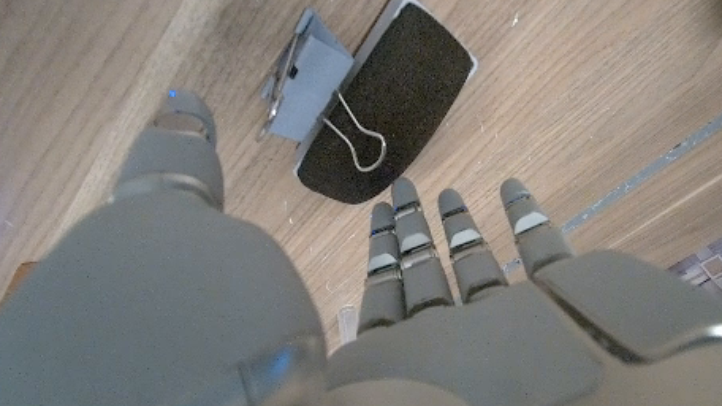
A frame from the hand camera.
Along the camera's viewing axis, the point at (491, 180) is 280 millimetres out.
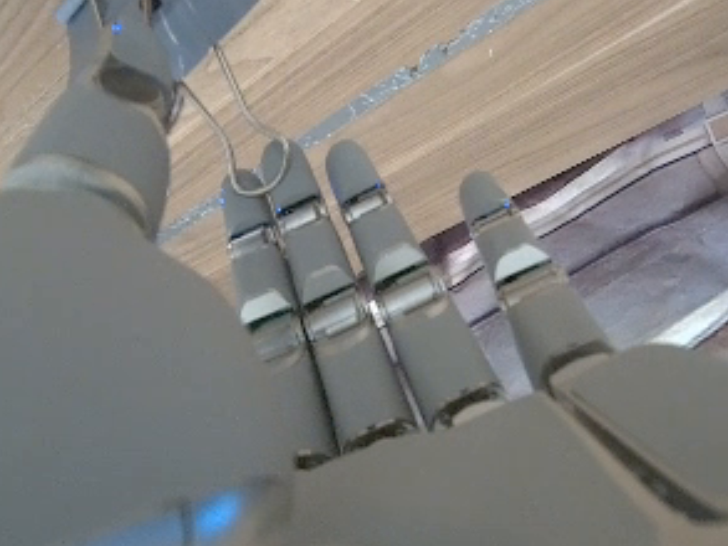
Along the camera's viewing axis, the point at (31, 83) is 292 millimetres out.
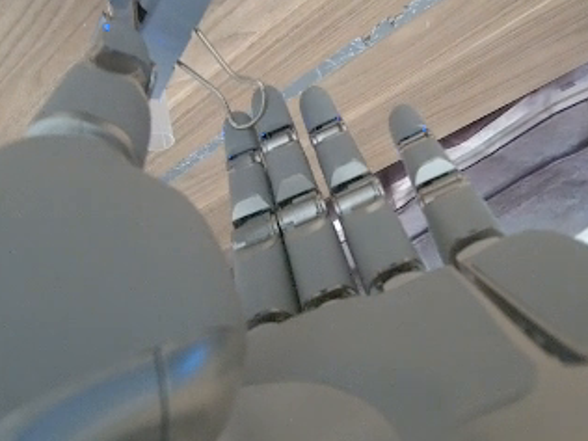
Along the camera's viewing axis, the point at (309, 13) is 296 millimetres out.
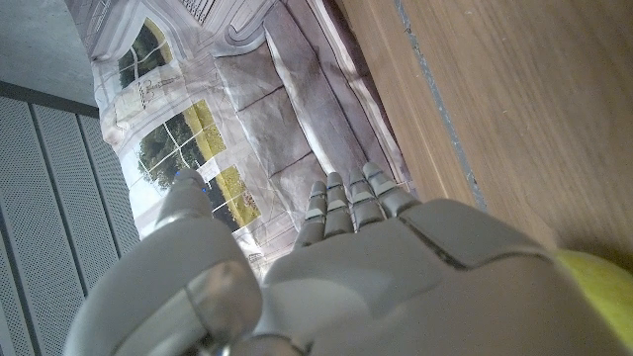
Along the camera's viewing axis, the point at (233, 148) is 575 millimetres out.
